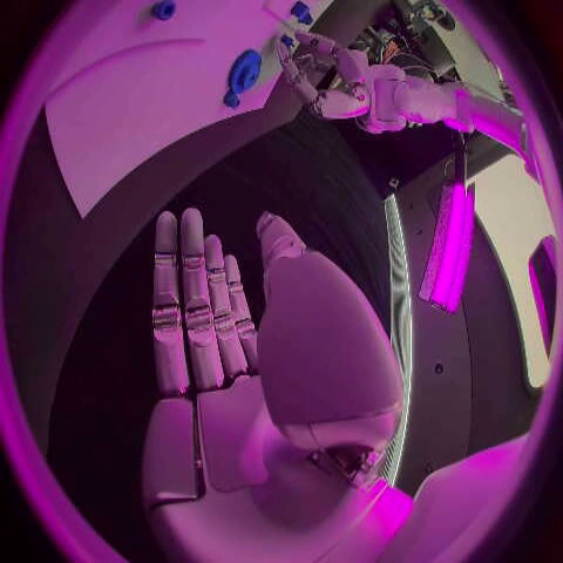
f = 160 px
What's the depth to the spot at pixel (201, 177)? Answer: 12.1 in
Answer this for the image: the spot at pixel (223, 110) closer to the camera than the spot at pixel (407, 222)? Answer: yes
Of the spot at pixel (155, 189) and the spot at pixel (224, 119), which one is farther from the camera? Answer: the spot at pixel (224, 119)
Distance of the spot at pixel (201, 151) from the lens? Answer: 9.2 in
